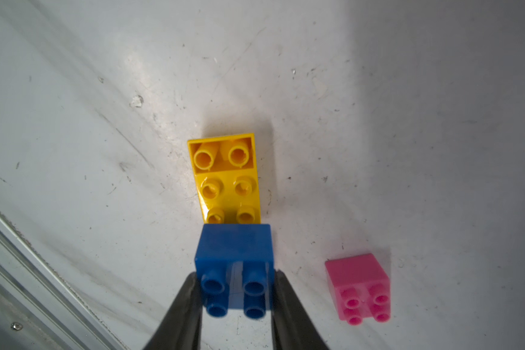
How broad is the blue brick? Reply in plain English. Maybe 32 millimeters.
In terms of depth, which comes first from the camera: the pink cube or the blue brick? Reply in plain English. I'd say the blue brick.
